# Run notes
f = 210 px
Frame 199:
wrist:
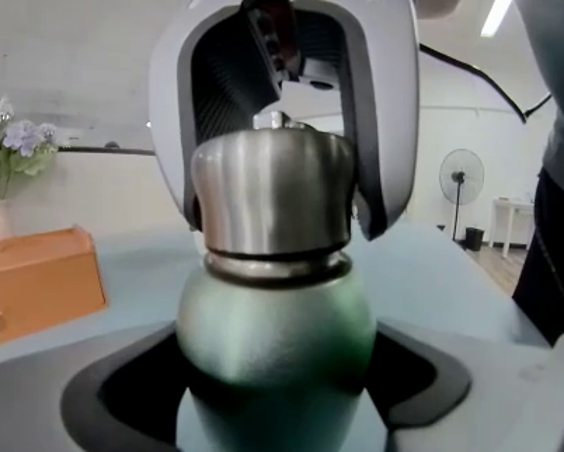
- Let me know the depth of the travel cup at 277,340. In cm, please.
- 6.3 centimetres.
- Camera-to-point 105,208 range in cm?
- 47.8 centimetres.
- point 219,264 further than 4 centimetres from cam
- Yes.
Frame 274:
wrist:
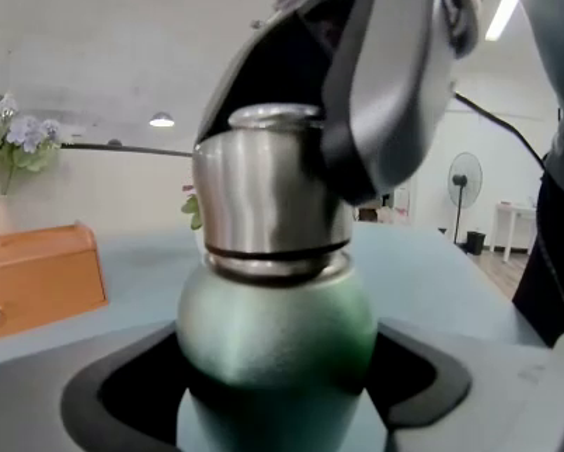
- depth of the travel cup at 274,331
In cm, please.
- 6.3 centimetres.
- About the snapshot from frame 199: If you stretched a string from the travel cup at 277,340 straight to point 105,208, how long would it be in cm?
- 64.8 centimetres.
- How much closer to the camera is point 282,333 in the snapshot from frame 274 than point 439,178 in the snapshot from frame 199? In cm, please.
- 256.9 centimetres.
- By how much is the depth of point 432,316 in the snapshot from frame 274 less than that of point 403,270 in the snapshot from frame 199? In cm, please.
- 12.2 centimetres.
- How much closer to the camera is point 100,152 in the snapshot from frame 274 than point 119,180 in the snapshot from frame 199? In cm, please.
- 6.8 centimetres.
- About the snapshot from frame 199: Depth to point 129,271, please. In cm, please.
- 29.0 centimetres.
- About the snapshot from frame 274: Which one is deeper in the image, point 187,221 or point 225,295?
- Point 187,221.
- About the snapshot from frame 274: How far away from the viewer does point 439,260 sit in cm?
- 35.8 centimetres.
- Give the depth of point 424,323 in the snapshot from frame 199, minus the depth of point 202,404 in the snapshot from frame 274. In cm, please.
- 10.3 centimetres.
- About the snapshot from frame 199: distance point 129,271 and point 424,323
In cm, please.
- 40.2 centimetres.
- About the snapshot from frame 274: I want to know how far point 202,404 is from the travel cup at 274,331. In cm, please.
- 5.9 centimetres.
